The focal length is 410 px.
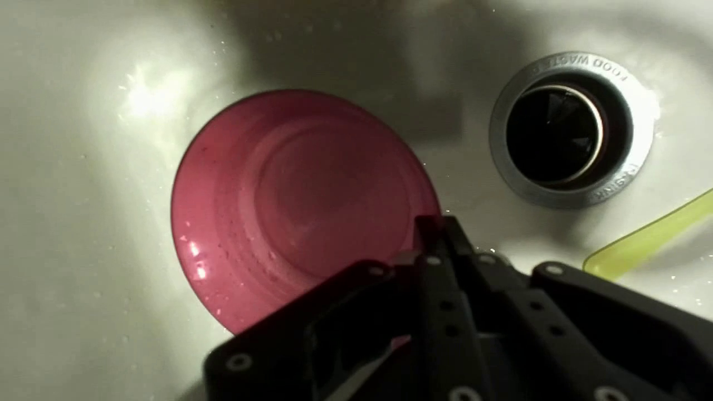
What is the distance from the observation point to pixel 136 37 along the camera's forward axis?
0.979 ft

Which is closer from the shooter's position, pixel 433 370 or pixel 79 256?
pixel 433 370

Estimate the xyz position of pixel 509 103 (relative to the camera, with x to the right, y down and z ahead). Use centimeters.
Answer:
(11.2, -7.3, 30.5)

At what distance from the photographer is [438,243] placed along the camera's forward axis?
0.472 feet

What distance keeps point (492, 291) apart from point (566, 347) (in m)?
0.028

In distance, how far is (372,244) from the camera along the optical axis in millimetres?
204

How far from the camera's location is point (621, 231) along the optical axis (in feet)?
0.977

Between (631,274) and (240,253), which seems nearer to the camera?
(240,253)

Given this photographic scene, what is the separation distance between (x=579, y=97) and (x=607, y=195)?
0.077 metres

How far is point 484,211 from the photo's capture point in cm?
31.1

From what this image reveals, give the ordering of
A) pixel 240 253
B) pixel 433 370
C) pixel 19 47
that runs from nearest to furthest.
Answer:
pixel 433 370 < pixel 240 253 < pixel 19 47

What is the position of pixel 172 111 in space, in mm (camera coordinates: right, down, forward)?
(-144, -70, 316)

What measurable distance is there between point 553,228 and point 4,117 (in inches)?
15.57

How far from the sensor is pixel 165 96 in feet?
1.028

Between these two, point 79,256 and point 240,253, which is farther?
point 79,256

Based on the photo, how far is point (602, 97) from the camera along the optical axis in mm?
302

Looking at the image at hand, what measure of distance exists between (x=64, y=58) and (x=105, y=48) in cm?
2.7

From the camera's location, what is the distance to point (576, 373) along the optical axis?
0.073 m

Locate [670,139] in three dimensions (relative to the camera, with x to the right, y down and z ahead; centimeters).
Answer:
(22.1, -4.5, 29.1)

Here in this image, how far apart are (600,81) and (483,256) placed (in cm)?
24.1

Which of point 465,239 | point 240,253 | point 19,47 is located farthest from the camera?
point 19,47

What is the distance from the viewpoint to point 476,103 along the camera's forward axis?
308mm
